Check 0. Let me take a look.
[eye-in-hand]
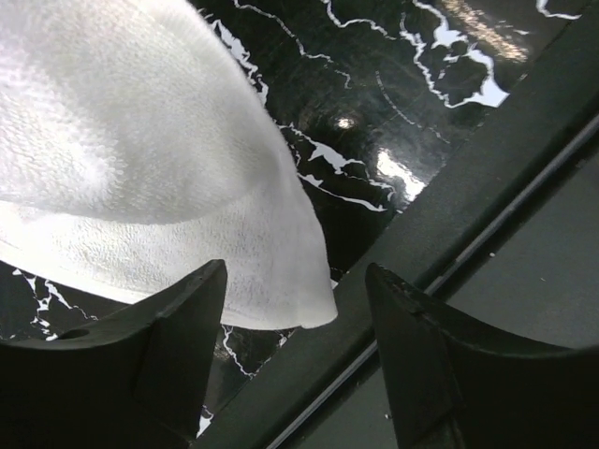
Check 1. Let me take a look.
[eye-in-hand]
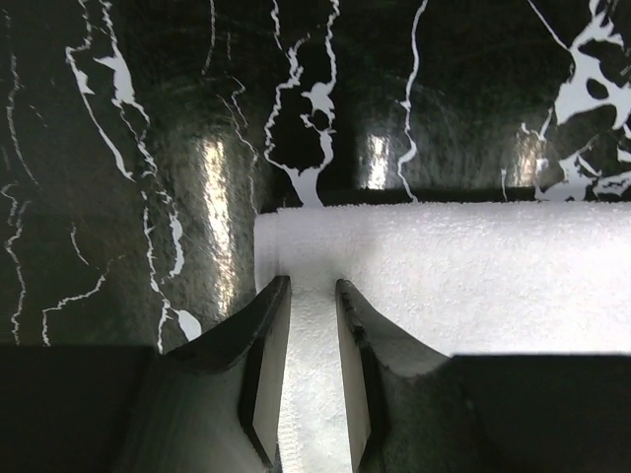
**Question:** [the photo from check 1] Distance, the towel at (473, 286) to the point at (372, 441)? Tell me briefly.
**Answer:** The distance is about 10.4 centimeters.

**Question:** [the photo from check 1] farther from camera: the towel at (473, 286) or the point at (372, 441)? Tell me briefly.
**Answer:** The farther one is the towel at (473, 286).

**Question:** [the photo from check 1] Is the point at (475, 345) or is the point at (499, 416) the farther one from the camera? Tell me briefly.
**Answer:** The point at (475, 345) lies farther out.

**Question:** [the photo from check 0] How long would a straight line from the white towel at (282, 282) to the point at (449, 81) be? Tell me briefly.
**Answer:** Approximately 10.8 centimeters.

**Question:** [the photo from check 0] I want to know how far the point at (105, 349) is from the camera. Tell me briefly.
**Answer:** The point at (105, 349) sits about 6.2 centimeters away.

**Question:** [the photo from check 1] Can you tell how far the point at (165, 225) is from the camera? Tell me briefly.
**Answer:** About 14.4 centimeters.

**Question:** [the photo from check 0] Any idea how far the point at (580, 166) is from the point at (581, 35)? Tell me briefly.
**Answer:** My estimate is 5.1 centimeters.

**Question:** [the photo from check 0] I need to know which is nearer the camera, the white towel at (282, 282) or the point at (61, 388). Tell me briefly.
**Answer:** The nearer one is the point at (61, 388).

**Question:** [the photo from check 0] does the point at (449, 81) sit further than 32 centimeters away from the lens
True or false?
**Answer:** False.

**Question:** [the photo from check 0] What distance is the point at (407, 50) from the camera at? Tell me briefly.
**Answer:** Roughly 14.6 centimeters.

